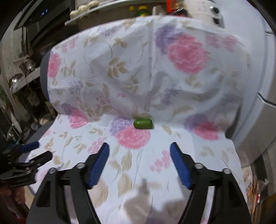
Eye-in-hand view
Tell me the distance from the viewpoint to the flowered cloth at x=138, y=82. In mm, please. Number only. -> 283
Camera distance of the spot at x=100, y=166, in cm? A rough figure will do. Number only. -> 8
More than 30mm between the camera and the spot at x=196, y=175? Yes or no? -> yes
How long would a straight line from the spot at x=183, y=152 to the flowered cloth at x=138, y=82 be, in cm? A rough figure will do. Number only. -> 23
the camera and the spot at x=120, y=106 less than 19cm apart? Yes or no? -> no
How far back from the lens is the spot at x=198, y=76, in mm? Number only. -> 238
